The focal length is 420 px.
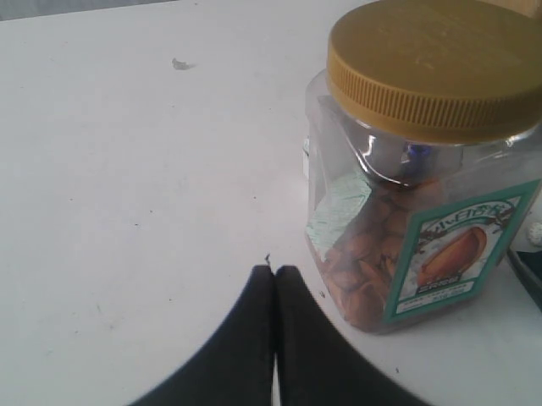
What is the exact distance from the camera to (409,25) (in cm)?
17.3

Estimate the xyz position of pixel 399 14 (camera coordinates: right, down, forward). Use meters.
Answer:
(0.056, -0.073, 0.181)

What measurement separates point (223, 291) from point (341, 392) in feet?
0.701

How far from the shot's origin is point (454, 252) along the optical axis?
0.660 feet

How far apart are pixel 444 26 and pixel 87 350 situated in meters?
0.248

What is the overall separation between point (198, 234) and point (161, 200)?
49 mm

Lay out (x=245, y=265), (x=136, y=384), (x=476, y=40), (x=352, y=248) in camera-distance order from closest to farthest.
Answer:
(x=476, y=40)
(x=352, y=248)
(x=136, y=384)
(x=245, y=265)

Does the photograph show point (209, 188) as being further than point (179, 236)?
Yes

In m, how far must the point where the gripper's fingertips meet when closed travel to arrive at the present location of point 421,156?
0.081

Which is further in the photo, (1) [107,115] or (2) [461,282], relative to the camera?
(1) [107,115]

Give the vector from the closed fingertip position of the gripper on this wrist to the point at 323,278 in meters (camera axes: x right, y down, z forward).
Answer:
(0.032, 0.029, 0.147)

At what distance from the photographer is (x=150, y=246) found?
0.297 metres

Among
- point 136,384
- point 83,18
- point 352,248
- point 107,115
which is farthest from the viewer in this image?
point 83,18

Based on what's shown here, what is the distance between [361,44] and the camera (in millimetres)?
163

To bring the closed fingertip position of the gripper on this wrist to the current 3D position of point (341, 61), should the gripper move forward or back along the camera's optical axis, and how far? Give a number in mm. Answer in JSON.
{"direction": "forward", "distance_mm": 36}

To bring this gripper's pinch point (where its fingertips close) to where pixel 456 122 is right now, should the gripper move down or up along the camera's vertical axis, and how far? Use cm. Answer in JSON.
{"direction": "up", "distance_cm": 5.2}

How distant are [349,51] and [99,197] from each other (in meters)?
0.250

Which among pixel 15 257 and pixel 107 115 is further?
pixel 107 115

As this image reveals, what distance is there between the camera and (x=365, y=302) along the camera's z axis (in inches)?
8.74

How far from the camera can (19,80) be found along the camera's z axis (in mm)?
477

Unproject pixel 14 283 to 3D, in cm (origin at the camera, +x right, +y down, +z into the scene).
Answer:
(-16.8, 6.6, 27.8)

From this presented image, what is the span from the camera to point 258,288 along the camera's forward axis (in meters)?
0.100

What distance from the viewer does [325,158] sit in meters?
0.200

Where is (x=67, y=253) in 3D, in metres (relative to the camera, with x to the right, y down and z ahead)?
(-0.142, 0.049, 0.295)

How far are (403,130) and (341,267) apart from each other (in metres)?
0.098

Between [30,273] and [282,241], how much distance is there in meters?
0.172

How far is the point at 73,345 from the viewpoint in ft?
0.805
